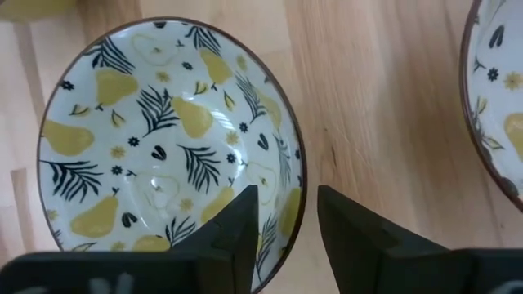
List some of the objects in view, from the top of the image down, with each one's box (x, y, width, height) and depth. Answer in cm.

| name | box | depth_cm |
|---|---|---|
| pear patterned plate | [460, 0, 63, 211] | 11.1 |
| pear patterned plate | [38, 18, 268, 273] | 14.2 |
| yellow object | [200, 48, 32, 37] | 11.7 |
| yellow object | [96, 68, 42, 41] | 12.2 |
| yellow object | [172, 97, 41, 41] | 14.0 |
| yellow object | [42, 120, 53, 36] | 12.2 |
| yellow object | [245, 162, 33, 43] | 12.7 |
| yellow object | [70, 195, 48, 43] | 12.9 |

